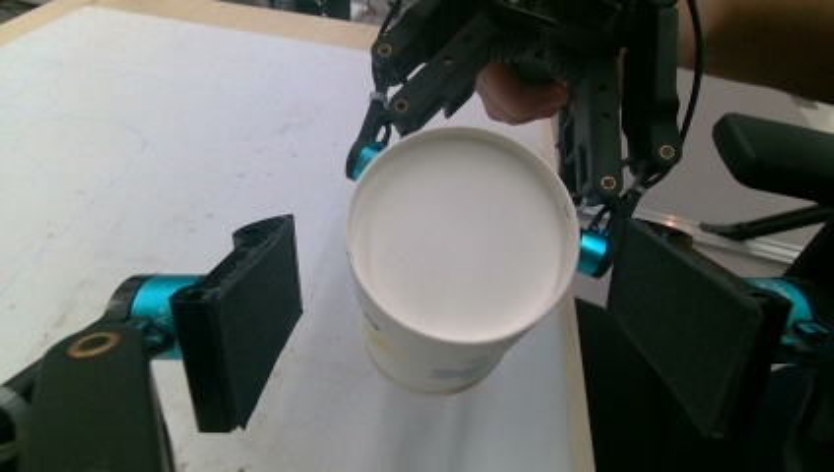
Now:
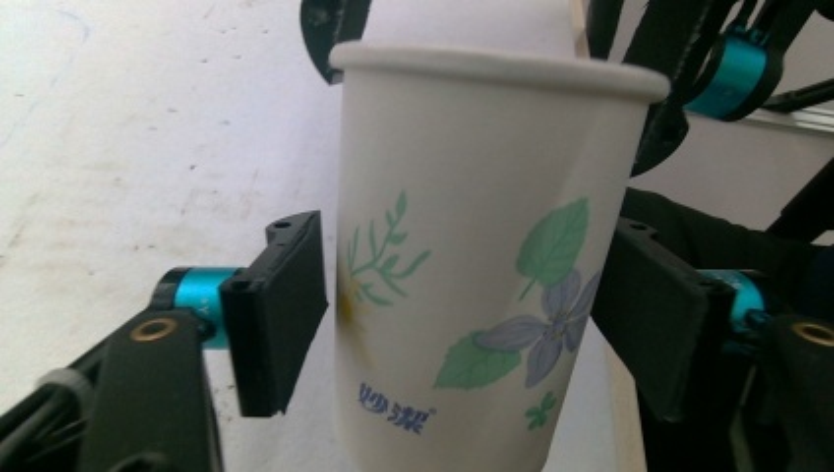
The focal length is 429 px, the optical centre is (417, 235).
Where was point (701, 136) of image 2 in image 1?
hidden
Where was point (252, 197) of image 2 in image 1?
hidden
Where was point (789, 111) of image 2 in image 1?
[743, 239]
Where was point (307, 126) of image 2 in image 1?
[324, 239]
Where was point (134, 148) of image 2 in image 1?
[174, 246]
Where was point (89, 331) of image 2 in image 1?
hidden
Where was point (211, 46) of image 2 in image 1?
[248, 163]
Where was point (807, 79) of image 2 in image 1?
[754, 213]
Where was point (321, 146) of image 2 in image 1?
[335, 257]
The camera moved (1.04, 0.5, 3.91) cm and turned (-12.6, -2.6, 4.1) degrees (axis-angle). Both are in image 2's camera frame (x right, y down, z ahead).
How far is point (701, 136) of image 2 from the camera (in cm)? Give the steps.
In image 1: hidden, so can't triangulate
Depth ≈ 108.8 cm
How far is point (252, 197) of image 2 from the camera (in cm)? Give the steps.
In image 1: hidden, so can't triangulate
Depth ≈ 20.5 cm
